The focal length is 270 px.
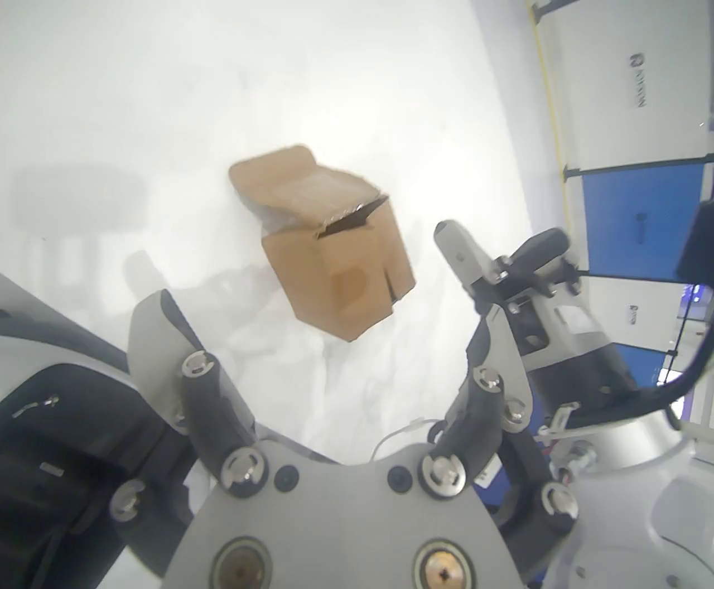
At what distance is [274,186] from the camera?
20.1cm

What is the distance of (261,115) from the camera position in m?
0.21

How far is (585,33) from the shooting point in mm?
1846

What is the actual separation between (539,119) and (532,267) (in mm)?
2833

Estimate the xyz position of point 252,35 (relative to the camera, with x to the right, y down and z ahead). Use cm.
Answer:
(-7.2, -19.9, 19.2)

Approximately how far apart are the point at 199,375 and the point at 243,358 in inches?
6.09

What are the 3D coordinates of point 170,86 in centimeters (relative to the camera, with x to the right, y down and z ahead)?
(-11.7, -13.8, 16.7)

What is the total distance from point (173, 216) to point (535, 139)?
9.472ft

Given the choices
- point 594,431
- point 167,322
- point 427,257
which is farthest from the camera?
point 427,257

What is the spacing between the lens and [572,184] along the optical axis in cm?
274.6

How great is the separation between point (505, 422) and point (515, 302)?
0.11 metres

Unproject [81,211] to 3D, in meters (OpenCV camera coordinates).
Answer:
(-0.159, -0.050, 0.150)

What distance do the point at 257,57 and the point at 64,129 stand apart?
0.14 m

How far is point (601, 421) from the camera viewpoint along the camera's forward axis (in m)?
0.14

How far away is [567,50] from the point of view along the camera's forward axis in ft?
6.62

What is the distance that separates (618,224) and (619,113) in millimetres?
1172

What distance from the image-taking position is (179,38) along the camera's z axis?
0.539ft

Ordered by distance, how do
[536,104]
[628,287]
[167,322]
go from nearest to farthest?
[167,322] < [536,104] < [628,287]

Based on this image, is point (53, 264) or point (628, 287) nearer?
point (53, 264)

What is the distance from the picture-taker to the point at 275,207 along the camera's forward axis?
0.18 m

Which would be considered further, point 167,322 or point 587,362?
point 587,362

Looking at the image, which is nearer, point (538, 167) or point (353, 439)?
point (353, 439)

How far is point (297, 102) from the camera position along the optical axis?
0.733 feet
